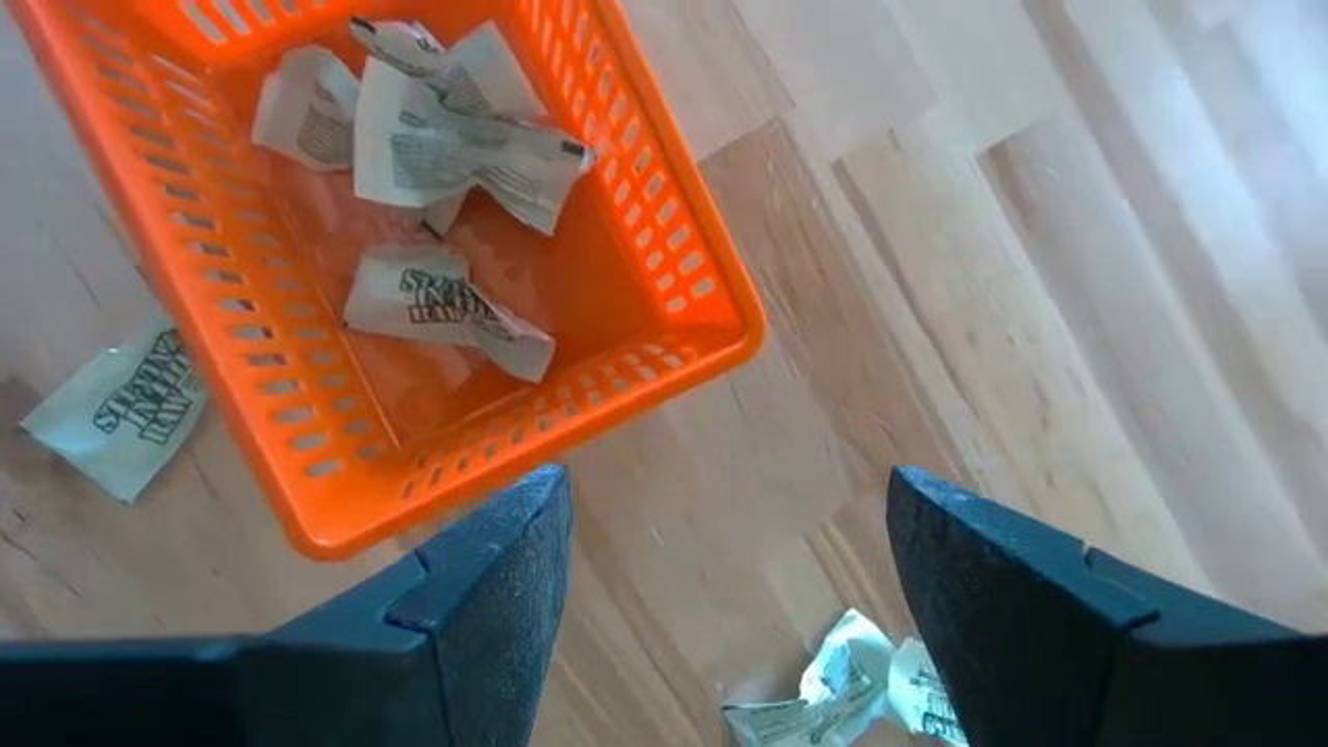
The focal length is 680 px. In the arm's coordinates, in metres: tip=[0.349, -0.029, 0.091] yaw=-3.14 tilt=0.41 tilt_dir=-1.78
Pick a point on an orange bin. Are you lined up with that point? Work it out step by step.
Orange bin: pixel (384, 426)
Going straight down, the gripper lands at: (678, 452)
Error right in the image ≈ -0.086 m
Error up in the image ≈ 0.008 m
Image right, in the arm's axes = (cos(yaw), sin(yaw)) = (cos(-3.14), sin(-3.14)) = (-1.000, -0.002)
Image up, in the arm's axes = (-sin(yaw), cos(yaw)) = (0.002, -1.000)
Move = error right * image right + error up * image up = -0.086 * (-1.000, -0.002) + 0.008 * (0.002, -1.000) = (0.086, -0.008) m
Target = tip + move = (0.349, -0.029) + (0.086, -0.008) = (0.435, -0.037) m
Distance to move = sqrt(0.086^2 + (-0.008)^2) = 0.086 m
Lined up (within 0.02 m)? 0.086 >= 0.02, so no
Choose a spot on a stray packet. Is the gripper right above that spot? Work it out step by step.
Stray packet: pixel (117, 418)
Going straight down, the gripper lands at: (678, 452)
Error right in the image ≈ -0.156 m
Error up in the image ≈ 0.010 m
Image right, in the arm's axes = (cos(yaw), sin(yaw)) = (cos(-3.14), sin(-3.14)) = (-1.000, -0.002)
Image up, in the arm's axes = (-sin(yaw), cos(yaw)) = (0.002, -1.000)
Move = error right * image right + error up * image up = -0.156 * (-1.000, -0.002) + 0.010 * (0.002, -1.000) = (0.156, -0.010) m
Target = tip + move = (0.349, -0.029) + (0.156, -0.010) = (0.505, -0.039) m
Distance to move = sqrt(0.156^2 + (-0.010)^2) = 0.156 m
Lined up (within 0.02 m)? 0.156 >= 0.02, so no
